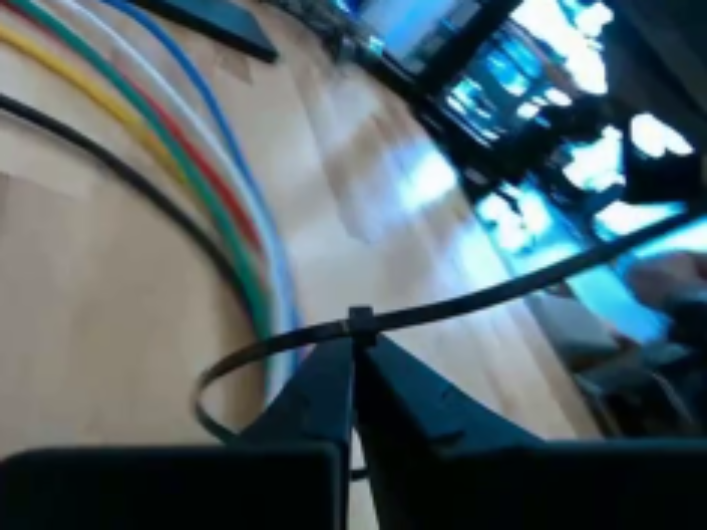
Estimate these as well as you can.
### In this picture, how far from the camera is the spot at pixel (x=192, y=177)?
About 19.5 centimeters from the camera.

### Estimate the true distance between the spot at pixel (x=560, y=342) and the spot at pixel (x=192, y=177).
I get 33.7 centimeters.

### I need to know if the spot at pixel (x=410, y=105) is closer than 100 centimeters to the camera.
yep

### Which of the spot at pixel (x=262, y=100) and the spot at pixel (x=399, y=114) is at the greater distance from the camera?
The spot at pixel (x=399, y=114) is the more distant one.

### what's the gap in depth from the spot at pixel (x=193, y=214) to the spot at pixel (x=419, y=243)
Close to 14.8 centimeters.

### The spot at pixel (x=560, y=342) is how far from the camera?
Approximately 40.9 centimeters.

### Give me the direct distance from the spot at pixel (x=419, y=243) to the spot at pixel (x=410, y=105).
approx 31.5 centimeters

